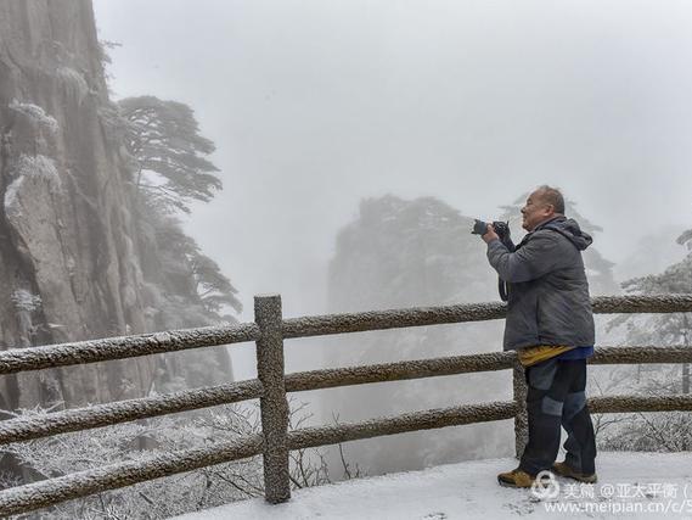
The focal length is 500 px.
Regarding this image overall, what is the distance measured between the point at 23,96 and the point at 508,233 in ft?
52.4

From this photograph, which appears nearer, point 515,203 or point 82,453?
point 82,453

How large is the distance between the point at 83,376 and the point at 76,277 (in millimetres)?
3168

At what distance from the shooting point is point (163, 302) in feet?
68.4

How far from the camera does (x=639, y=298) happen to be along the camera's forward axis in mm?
3861

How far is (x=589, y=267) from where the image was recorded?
42441 millimetres

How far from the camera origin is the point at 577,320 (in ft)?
10.6

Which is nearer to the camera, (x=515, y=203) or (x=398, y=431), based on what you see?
(x=398, y=431)

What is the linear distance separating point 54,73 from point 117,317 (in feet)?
26.7

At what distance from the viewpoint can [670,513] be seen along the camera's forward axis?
3.14m

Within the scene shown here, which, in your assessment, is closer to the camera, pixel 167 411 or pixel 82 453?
pixel 167 411

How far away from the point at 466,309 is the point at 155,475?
2.41m

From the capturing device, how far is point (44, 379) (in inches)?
523

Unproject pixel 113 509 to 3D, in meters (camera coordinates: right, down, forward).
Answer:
(-1.92, 2.06, 4.15)

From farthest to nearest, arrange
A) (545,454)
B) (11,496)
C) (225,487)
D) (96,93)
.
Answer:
(96,93) > (225,487) > (545,454) > (11,496)

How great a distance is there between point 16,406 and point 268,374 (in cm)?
1201

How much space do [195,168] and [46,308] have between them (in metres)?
11.2

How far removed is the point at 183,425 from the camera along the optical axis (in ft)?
45.2

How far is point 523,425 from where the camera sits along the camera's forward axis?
154 inches

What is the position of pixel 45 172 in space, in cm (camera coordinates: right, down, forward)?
(-834, -243, 1402)

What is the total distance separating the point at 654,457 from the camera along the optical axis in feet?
13.0

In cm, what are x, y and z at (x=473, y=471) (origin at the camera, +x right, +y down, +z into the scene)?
(100, 165, 385)

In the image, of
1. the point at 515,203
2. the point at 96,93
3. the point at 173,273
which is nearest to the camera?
the point at 96,93
